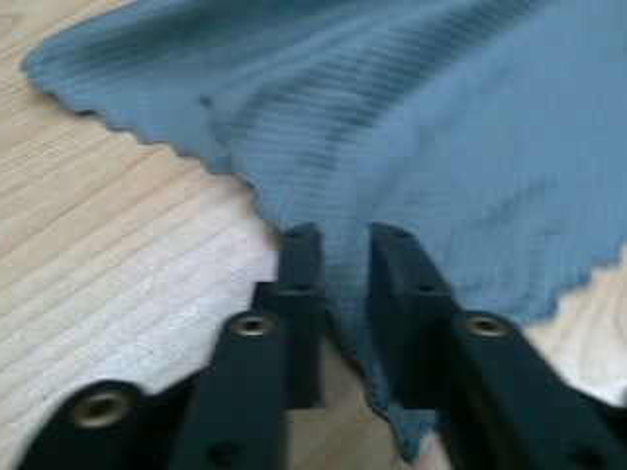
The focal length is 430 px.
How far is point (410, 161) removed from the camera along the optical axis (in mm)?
116

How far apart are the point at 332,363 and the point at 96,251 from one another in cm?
7.4

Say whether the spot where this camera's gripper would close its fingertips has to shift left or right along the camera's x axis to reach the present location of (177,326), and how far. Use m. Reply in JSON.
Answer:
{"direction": "left", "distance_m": 0.042}

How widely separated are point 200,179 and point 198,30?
0.171 ft

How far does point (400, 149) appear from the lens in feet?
0.39

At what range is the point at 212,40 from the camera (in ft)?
0.47

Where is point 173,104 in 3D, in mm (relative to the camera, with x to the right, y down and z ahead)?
(-45, -41, 133)

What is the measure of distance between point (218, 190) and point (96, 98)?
5.3 centimetres

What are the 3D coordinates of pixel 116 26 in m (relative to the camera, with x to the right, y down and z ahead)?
(-0.062, -0.066, 0.131)

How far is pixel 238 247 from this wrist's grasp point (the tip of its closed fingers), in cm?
2.9

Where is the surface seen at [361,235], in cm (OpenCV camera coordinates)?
(1.1, 0.0, 10.2)

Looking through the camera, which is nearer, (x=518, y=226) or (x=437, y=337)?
(x=437, y=337)

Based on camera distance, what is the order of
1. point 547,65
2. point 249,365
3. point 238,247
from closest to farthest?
point 249,365 < point 238,247 < point 547,65

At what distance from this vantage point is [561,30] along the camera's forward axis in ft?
0.50

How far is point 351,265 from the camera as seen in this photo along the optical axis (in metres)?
0.10

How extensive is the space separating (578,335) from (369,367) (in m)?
0.06

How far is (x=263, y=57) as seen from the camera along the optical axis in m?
0.14

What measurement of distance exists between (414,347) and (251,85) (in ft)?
0.30

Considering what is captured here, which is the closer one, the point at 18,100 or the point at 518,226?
the point at 518,226

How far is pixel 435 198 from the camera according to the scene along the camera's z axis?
0.357ft

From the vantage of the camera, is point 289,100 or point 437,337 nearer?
point 437,337

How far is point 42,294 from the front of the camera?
0.362 ft

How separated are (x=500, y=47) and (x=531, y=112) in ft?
0.11

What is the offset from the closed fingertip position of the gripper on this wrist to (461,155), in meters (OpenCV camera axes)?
(0.034, -0.028, 0.005)

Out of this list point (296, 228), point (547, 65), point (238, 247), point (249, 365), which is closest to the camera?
point (249, 365)

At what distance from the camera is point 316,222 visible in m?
0.10

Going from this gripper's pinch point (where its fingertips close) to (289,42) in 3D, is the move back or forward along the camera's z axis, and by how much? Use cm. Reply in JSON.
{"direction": "forward", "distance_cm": 3.4}
